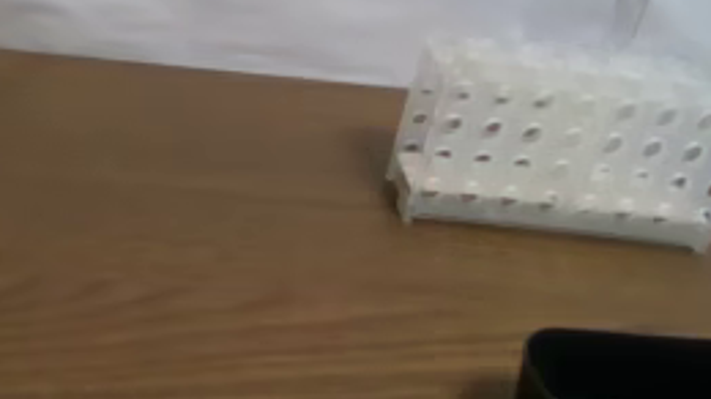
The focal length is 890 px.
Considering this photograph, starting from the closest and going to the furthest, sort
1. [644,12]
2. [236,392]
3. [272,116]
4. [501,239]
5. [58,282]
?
[236,392] → [58,282] → [501,239] → [272,116] → [644,12]

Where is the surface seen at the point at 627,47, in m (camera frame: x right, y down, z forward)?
(0.190, -0.111, 0.697)

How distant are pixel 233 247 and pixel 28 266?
0.343ft

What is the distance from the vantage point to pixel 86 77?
572 mm

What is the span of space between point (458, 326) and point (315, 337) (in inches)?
2.88

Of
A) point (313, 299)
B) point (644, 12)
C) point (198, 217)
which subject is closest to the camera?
point (313, 299)

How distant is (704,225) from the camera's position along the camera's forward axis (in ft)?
1.782

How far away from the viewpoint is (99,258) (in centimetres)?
41.1

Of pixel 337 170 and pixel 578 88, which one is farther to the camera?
pixel 337 170

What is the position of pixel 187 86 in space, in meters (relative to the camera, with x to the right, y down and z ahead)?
(-0.116, -0.078, 0.596)

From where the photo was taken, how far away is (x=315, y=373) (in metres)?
0.380

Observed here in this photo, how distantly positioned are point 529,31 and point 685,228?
0.647ft

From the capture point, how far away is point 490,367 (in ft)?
1.360

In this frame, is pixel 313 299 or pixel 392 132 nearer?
pixel 313 299

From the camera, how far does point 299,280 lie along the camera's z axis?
1.426ft

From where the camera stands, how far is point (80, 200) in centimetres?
44.9

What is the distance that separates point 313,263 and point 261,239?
0.030 m

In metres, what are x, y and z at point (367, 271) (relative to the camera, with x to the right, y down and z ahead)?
(0.004, 0.036, 0.456)

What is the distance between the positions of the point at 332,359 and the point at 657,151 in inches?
9.02

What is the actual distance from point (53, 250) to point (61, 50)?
0.241 metres

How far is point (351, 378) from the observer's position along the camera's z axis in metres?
0.383

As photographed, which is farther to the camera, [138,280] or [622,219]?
[622,219]

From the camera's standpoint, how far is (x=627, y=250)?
538 millimetres
